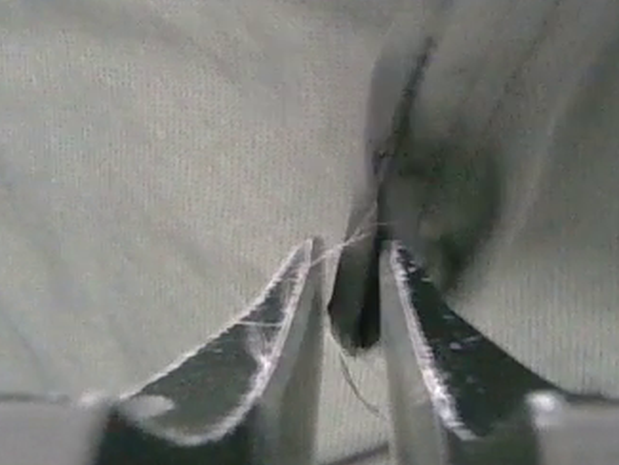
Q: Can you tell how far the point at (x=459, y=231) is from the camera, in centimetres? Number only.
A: 15.5
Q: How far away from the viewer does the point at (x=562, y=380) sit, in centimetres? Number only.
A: 16.0
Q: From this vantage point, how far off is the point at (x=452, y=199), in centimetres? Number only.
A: 15.2
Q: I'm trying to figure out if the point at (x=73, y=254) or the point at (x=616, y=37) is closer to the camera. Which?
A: point at (x=616, y=37)
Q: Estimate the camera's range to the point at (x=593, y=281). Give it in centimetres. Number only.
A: 14.6
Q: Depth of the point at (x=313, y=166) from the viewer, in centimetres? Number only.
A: 16.6
